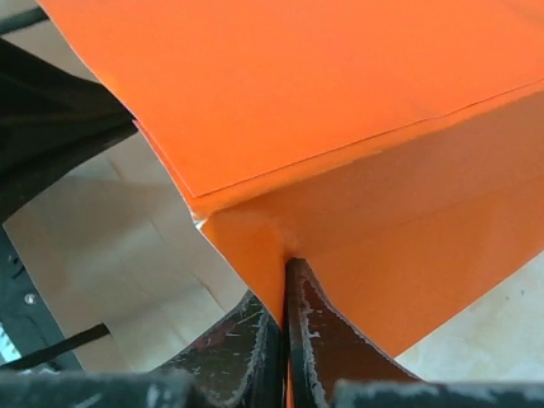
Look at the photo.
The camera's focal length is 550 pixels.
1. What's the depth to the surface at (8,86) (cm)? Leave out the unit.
19.3
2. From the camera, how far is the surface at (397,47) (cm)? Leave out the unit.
16.0
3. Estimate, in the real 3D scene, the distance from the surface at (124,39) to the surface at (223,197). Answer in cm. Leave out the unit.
6.7
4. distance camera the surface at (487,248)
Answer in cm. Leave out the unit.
19.4
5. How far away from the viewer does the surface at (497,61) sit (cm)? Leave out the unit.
15.6
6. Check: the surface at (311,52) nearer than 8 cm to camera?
no
